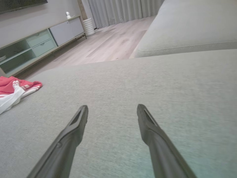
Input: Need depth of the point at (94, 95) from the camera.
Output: 244 mm
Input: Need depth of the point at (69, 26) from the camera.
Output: 2460 mm
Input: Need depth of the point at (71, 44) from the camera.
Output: 2875 mm
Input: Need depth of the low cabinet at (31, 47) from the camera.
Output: 1795 mm
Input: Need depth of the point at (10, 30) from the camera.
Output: 1765 mm
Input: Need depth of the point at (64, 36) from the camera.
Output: 2342 mm
